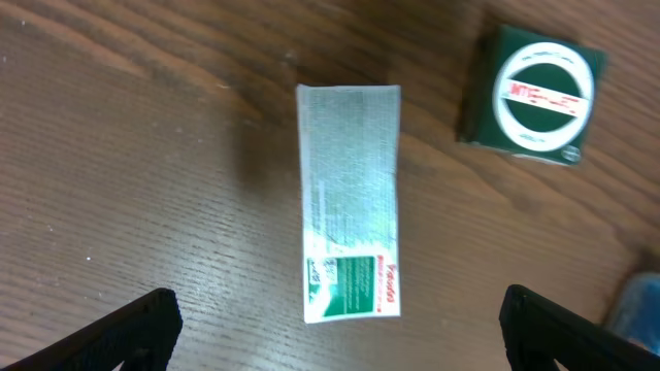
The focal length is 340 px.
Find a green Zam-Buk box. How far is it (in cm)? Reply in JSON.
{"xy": [532, 94], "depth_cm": 17.5}
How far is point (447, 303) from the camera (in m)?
0.21
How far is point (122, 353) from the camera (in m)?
0.07
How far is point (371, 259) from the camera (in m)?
0.17
